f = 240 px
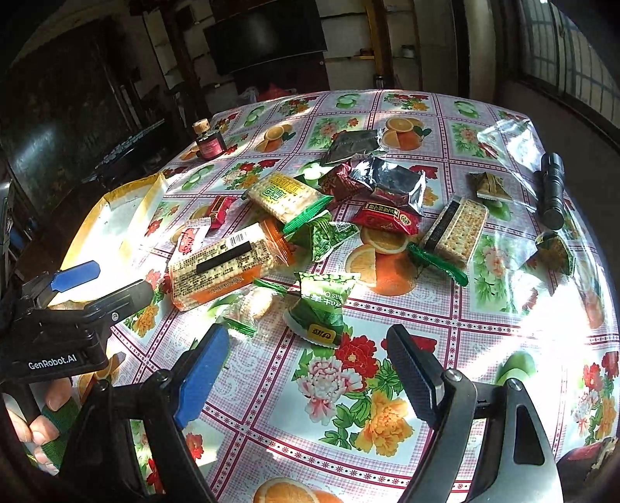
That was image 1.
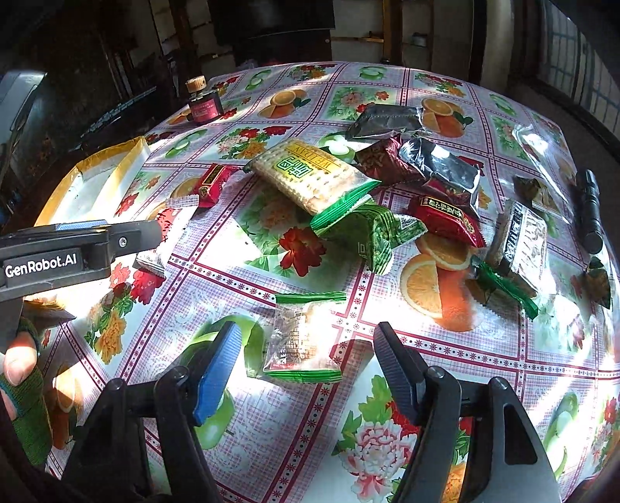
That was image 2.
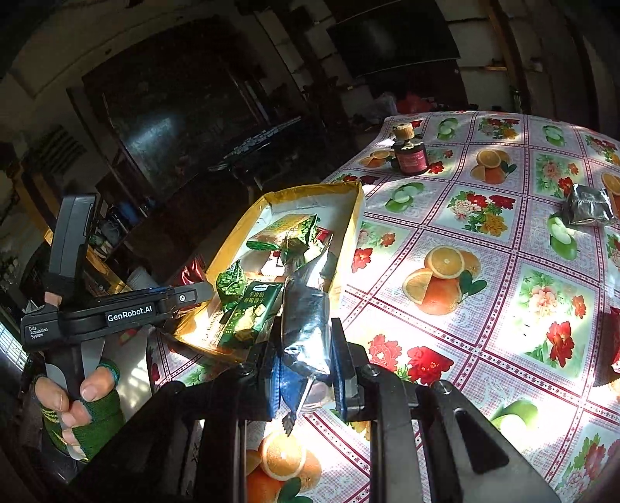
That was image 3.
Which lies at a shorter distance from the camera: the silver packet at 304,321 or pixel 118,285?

The silver packet at 304,321 is nearer.

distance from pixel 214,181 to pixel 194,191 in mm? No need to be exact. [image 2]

20 mm

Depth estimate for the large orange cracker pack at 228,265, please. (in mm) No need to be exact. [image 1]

210 mm.

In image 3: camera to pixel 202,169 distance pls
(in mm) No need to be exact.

I'd estimate 2601 mm.

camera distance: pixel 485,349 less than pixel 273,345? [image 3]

nope

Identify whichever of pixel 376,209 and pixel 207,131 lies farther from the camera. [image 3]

Pixel 207,131 lies farther out.

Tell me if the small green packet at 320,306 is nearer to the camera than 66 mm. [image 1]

nope

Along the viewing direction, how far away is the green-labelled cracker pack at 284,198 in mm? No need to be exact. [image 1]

243 mm, roughly.

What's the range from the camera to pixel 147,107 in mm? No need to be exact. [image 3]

That's 1942 mm.

